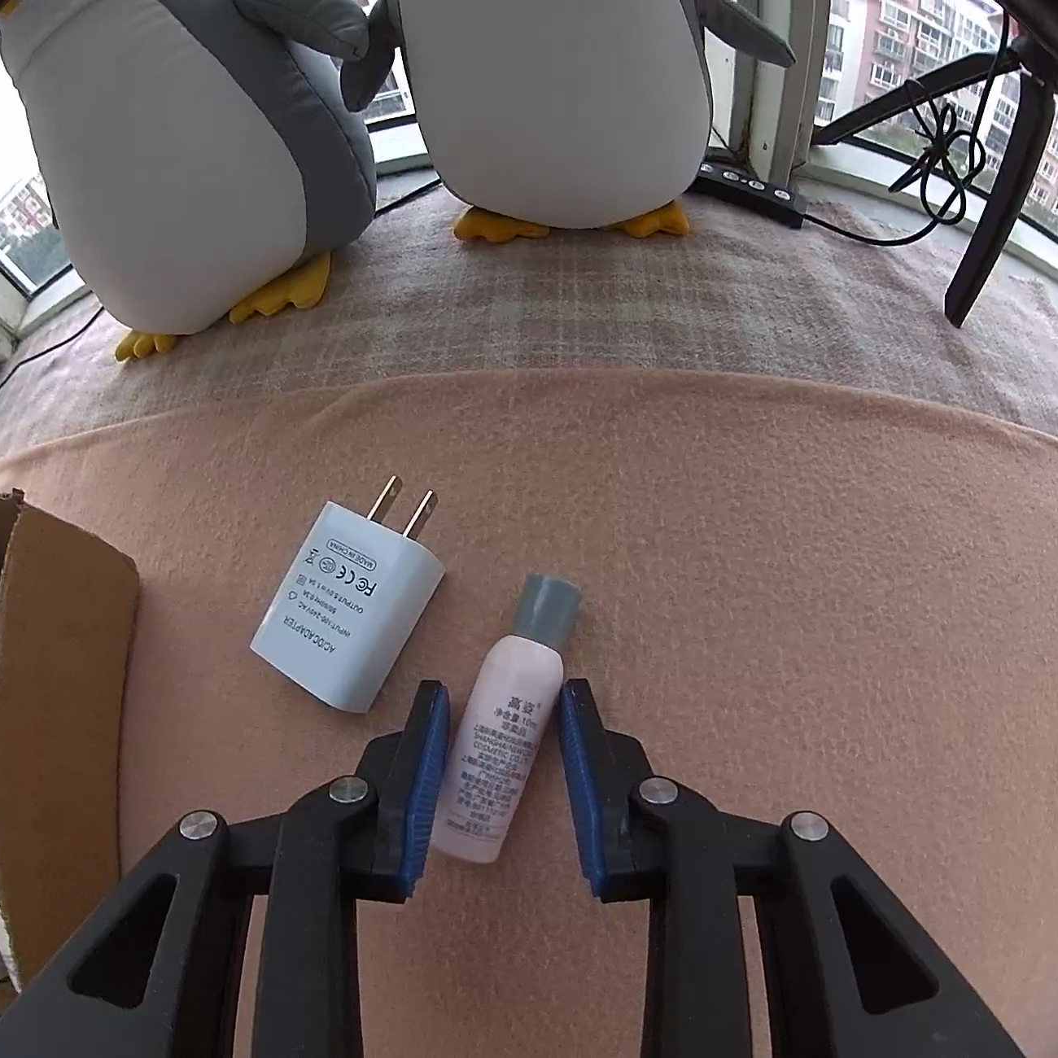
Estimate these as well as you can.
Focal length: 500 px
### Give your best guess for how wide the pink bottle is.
approximately 19 millimeters

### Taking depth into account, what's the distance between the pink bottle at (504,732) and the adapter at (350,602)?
approximately 49 millimeters

